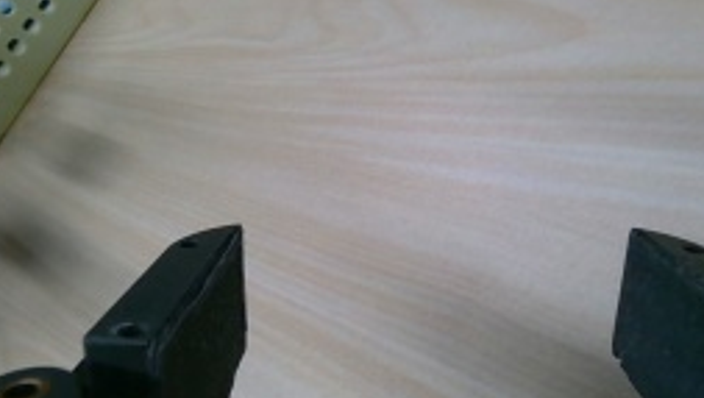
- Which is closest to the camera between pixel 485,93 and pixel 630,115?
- Pixel 630,115, I think.
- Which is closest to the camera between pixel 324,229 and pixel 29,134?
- Pixel 324,229, I think.
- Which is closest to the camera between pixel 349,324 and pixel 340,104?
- Pixel 349,324, I think.
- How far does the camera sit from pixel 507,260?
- Roughly 14.5 centimetres.
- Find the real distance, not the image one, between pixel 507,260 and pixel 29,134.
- approx 30.2 centimetres
